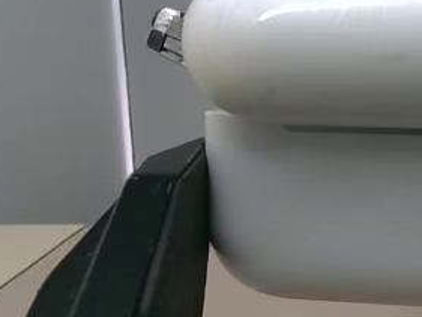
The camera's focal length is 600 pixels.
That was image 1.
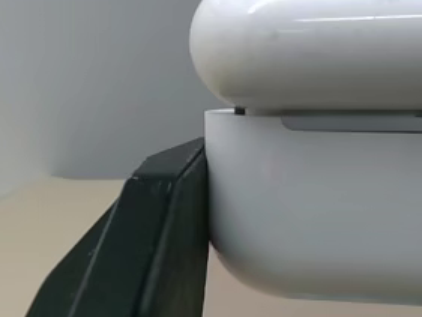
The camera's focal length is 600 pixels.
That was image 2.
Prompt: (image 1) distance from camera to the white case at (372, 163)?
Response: Roughly 8.4 centimeters.

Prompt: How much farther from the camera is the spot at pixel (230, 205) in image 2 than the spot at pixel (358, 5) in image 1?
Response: 2.0 centimeters.

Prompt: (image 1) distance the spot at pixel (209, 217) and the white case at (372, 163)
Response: Roughly 2.8 centimeters.

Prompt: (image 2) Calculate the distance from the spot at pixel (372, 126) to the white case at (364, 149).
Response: Roughly 0.3 centimeters.

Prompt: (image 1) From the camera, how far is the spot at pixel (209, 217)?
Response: Roughly 9.7 centimeters.

